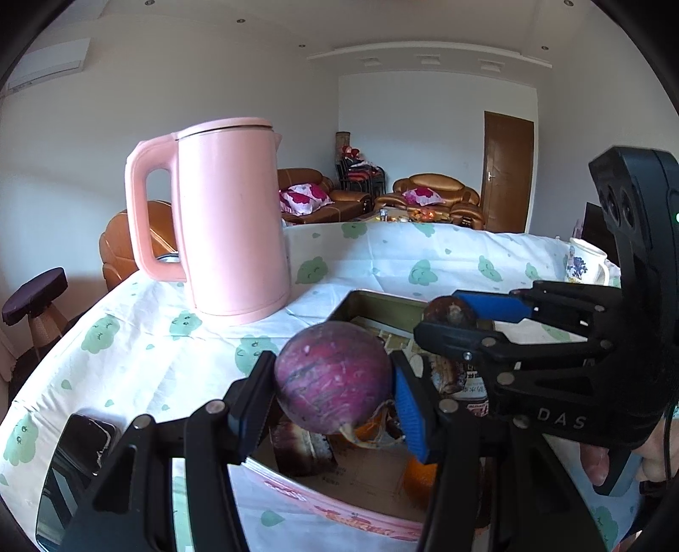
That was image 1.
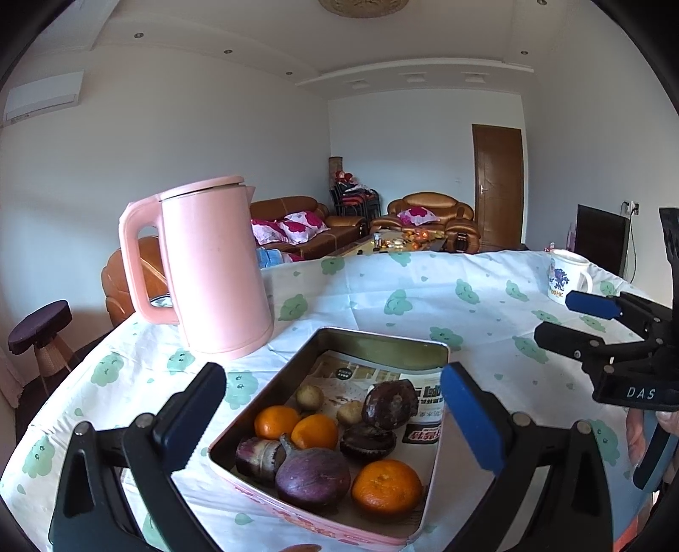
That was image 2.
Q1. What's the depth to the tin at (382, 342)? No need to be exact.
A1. Approx. 28 cm

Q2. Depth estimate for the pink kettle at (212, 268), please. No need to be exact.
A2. Approx. 28 cm

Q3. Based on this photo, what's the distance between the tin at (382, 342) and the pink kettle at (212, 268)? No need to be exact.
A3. Approx. 21 cm

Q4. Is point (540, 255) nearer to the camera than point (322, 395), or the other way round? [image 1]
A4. Point (322, 395)

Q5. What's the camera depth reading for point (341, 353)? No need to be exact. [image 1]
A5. Approx. 10 cm

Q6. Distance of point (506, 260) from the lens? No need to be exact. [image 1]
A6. Approx. 43 cm

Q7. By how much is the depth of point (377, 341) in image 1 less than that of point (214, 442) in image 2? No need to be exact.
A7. 4 cm

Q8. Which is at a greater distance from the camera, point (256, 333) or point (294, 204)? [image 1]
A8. Point (294, 204)

